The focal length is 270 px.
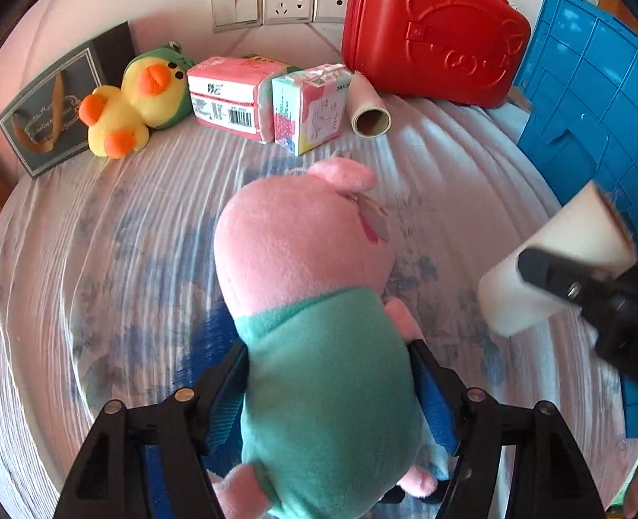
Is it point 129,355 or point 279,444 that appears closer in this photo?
point 279,444

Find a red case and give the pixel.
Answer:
(432, 41)

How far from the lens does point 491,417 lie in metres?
0.057

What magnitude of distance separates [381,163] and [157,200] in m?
0.234

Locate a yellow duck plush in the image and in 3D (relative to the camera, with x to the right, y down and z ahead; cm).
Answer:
(131, 106), at (-23.2, -19.1, 22.4)

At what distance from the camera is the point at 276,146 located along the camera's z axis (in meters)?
0.266

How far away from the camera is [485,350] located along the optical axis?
17.5 cm

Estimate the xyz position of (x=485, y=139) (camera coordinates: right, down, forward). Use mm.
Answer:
(244, -181, 308)

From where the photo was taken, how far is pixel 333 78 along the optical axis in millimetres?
207

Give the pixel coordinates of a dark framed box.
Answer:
(56,109)

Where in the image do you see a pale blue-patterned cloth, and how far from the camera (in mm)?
[112, 261], 195 mm

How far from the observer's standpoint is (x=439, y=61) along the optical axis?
0.881 ft

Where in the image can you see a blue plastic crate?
(610,109)

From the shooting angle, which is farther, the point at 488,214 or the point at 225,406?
the point at 488,214

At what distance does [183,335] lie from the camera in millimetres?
172

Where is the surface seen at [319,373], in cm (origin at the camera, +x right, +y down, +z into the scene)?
(0.0, 3.9, 8.7)

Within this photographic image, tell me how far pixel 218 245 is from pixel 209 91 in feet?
0.701

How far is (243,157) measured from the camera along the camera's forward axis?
0.257 m

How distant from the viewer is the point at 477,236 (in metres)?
0.225

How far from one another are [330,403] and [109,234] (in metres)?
0.263

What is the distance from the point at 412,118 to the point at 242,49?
30.9 centimetres

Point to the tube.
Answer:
(563, 231)
